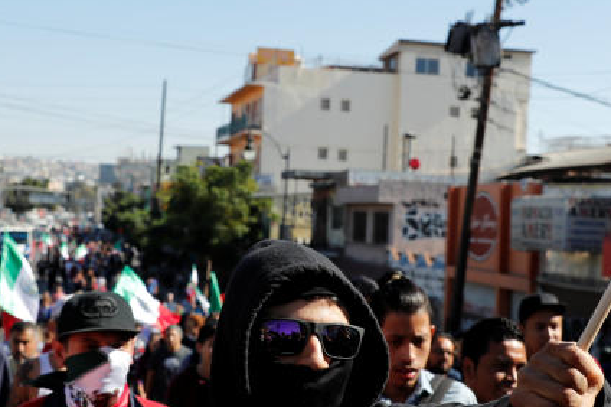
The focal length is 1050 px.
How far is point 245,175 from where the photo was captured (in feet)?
149

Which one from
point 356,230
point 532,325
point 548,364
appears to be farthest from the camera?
point 356,230

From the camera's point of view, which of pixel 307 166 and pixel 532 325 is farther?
pixel 307 166

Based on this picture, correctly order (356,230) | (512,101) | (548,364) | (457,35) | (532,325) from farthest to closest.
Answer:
1. (512,101)
2. (356,230)
3. (457,35)
4. (532,325)
5. (548,364)

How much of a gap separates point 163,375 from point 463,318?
22076mm

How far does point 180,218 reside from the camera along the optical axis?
44151 mm

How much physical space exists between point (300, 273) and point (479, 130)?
77.8 feet

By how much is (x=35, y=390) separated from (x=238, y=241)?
123ft

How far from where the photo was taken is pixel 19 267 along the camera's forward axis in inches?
446

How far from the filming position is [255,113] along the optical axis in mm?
72670

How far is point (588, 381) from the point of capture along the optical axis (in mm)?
1950

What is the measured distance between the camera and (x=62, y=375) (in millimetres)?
4147

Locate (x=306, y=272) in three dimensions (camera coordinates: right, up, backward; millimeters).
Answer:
(1, -146, -2243)

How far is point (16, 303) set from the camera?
1096 centimetres

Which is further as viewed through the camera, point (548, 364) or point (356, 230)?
point (356, 230)

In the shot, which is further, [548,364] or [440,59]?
[440,59]

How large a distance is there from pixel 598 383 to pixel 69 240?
182 feet

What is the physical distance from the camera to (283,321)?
2218mm

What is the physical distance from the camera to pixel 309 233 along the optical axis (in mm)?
48011

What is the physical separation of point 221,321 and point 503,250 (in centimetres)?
2829

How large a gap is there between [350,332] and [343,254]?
39427mm

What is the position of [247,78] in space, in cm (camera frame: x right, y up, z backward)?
(-438, 930, -7873)

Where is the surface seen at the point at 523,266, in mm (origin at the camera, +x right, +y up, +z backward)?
(5874, -1696, -28709)
